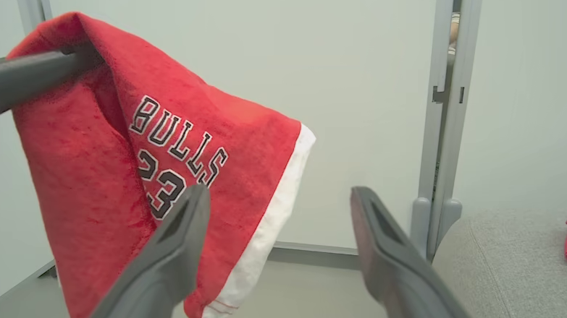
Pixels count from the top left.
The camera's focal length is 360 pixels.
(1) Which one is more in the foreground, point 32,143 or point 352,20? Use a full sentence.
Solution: Comparing point 32,143 with point 352,20, the nearer to the camera is point 32,143.
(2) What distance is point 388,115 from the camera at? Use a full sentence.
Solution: The depth of point 388,115 is 82.8 cm.
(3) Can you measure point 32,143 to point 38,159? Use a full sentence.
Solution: Taking depth into account, point 32,143 and point 38,159 are 0.8 cm apart.
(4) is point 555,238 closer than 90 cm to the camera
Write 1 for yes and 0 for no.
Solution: 1
